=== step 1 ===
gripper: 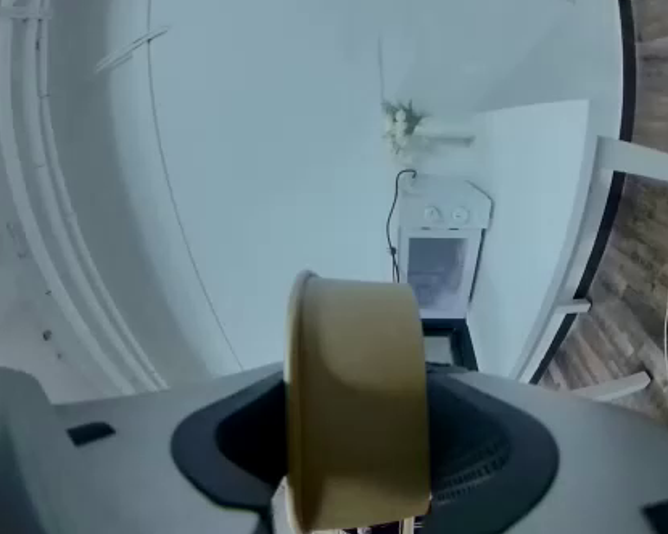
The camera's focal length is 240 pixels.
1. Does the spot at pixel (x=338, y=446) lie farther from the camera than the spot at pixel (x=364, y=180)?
No.
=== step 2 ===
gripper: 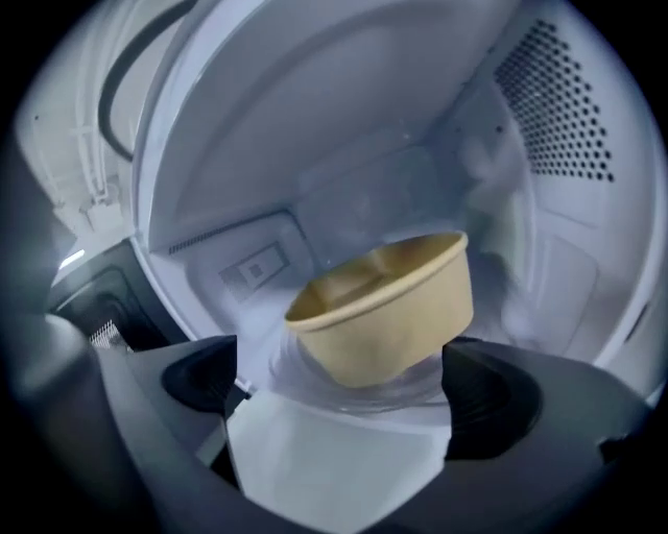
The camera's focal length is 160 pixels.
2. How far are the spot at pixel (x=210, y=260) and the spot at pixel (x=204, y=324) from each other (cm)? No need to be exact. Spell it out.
Eight centimetres.
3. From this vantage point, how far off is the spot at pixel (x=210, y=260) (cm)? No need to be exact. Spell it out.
Seventeen centimetres.
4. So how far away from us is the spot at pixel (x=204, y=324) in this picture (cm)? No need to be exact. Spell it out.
Fourteen centimetres.
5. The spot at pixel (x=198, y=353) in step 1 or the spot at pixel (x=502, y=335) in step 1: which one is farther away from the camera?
The spot at pixel (x=198, y=353) in step 1.
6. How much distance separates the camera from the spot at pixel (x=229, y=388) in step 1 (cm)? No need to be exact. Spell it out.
Seven centimetres.
